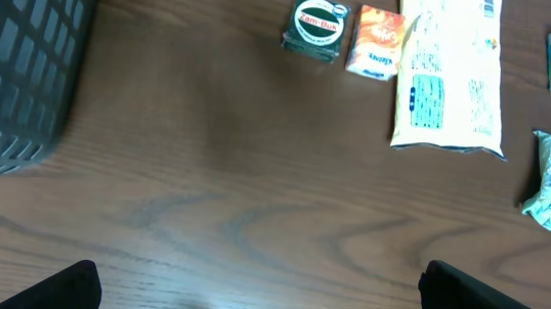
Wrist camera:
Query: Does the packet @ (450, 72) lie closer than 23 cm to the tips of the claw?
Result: Nope.
